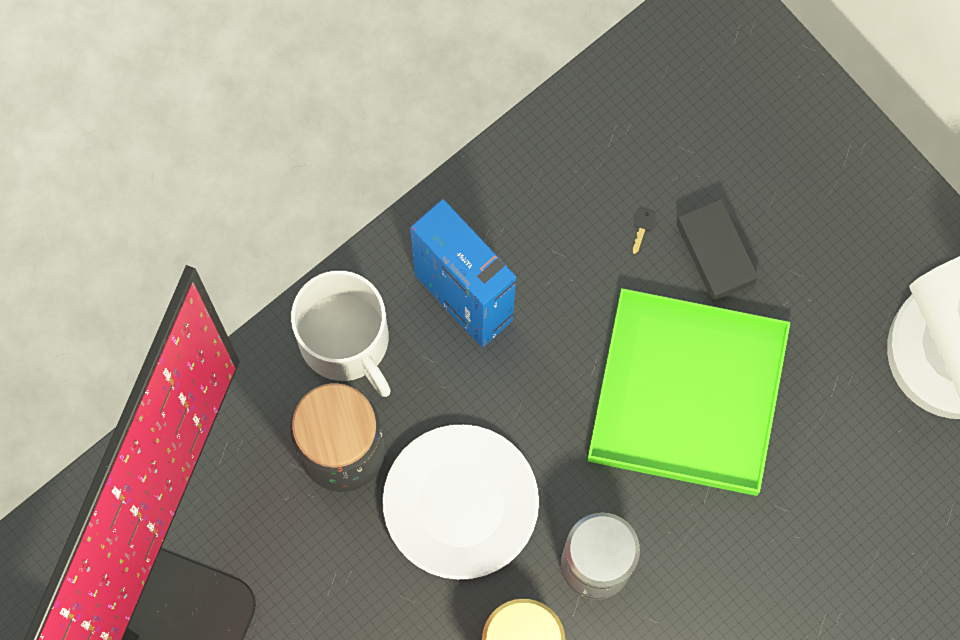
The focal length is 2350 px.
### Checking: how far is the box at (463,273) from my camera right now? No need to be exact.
approximately 7ft

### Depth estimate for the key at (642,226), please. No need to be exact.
approximately 7ft

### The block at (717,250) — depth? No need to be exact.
approximately 7ft

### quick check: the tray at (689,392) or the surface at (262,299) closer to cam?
the tray at (689,392)

